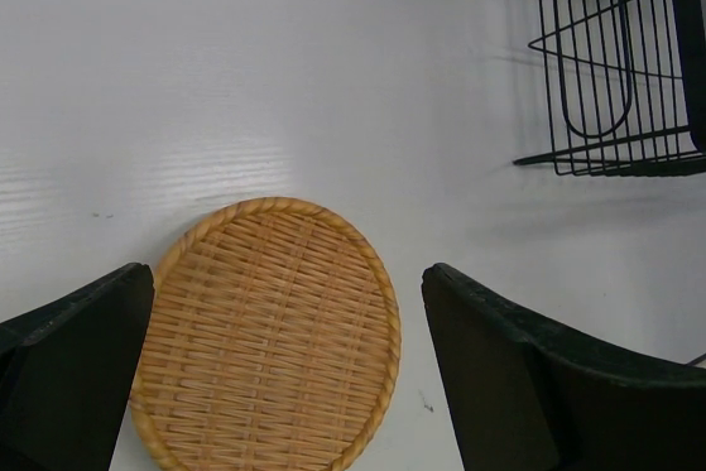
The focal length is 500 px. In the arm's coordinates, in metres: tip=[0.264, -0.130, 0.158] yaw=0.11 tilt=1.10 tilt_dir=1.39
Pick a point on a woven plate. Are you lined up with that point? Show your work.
Woven plate: pixel (268, 346)
Spot straight below the gripper: (177, 274)
Offset right in the image ≈ 0.057 m
Offset up in the image ≈ -0.042 m
Image right, in the arm's axes = (cos(yaw), sin(yaw)) = (cos(0.11), sin(0.11)) = (0.994, 0.110)
Image up, in the arm's axes = (-sin(yaw), cos(yaw)) = (-0.110, 0.994)
Move = offset right · image right + offset up · image up = 0.057 · (0.994, 0.110) + (-0.042) · (-0.110, 0.994) = (0.061, -0.035) m
New position = tip + move = (0.264, -0.130) + (0.061, -0.035) = (0.325, -0.165) m
Distance to move = √(0.061² + (-0.035)²) = 0.070 m
Lined up (within 0.02 m)? 0.070 ≥ 0.02, so no
